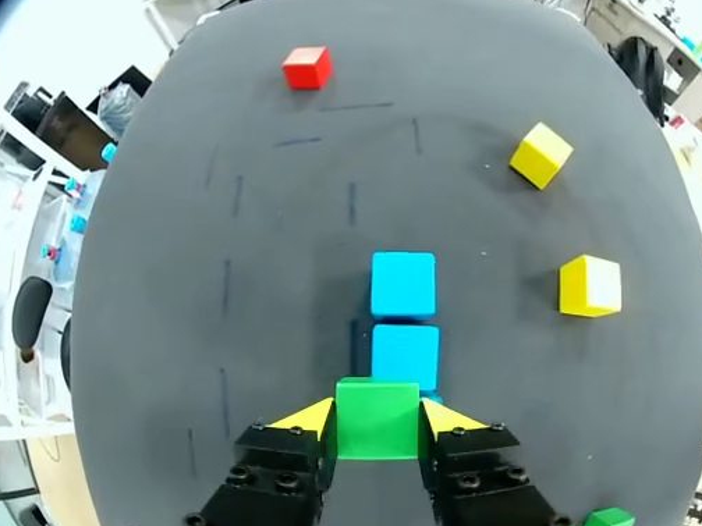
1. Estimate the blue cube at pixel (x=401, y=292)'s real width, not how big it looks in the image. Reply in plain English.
I'd estimate 0.030m.
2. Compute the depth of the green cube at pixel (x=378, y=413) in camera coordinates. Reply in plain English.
It's 0.100m away.
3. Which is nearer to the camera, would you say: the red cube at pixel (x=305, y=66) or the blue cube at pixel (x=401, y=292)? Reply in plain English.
The blue cube, it seems.
